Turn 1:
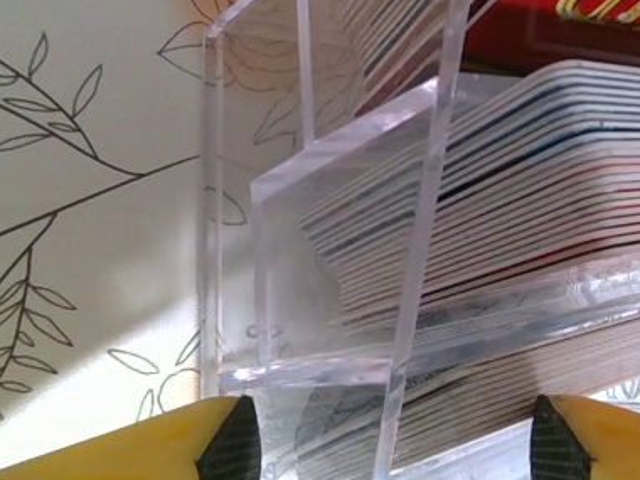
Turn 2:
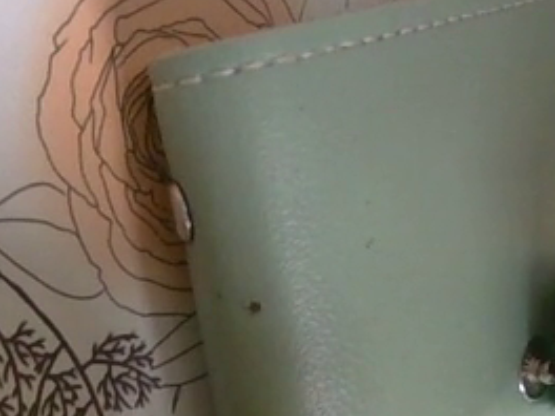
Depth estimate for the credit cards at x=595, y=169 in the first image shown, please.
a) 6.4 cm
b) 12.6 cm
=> a)
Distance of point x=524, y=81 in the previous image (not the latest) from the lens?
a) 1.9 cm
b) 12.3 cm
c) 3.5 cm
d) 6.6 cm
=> d)
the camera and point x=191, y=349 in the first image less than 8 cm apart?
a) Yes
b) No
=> b)
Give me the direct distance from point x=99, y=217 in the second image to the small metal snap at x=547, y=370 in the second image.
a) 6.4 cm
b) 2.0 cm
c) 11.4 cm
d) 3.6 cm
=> a)
